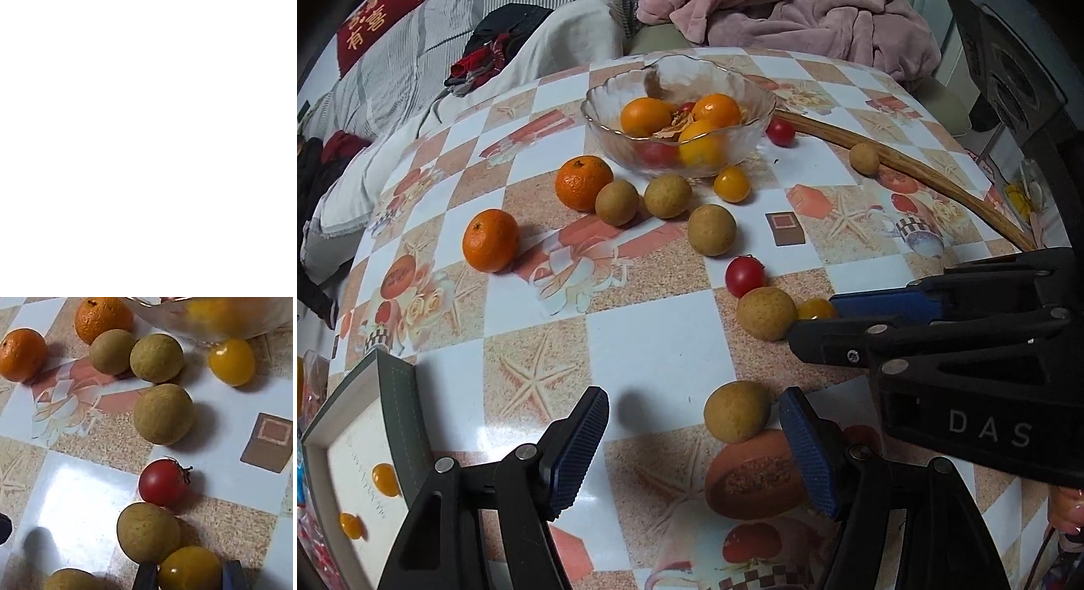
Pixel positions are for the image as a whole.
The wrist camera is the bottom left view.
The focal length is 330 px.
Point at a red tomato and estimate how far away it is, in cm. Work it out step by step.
Pixel: (164, 481)
Edges: (140, 473), (188, 489)
Apparent span = √((188 − 140)² + (489 − 473)²) = 51 px
True span ≈ 2.1 cm
Distance = focal length × true span ÷ apparent span = 330 × 2.1 ÷ 51 = 13.6 cm
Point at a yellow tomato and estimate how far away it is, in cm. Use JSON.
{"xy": [189, 574], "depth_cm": 11.3}
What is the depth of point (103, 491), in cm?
15.8
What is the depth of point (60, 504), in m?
0.165
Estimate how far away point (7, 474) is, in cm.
18.5
